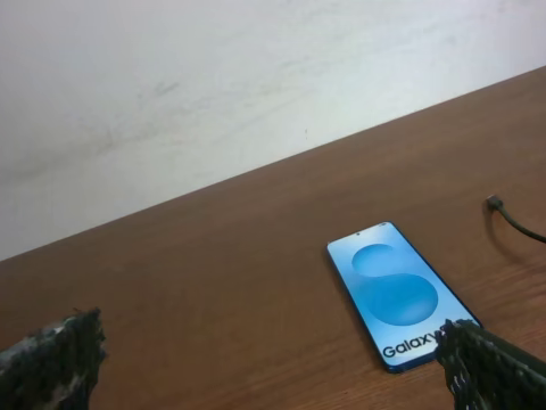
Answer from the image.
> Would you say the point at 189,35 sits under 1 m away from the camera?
Yes.
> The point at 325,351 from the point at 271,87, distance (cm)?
roughly 41.5 cm
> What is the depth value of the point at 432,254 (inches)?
13.5 in.
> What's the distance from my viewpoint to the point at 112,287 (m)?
Somewhere near 0.461 m.
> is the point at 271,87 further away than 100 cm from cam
No.
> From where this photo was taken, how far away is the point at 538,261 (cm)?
29.7 cm, roughly.
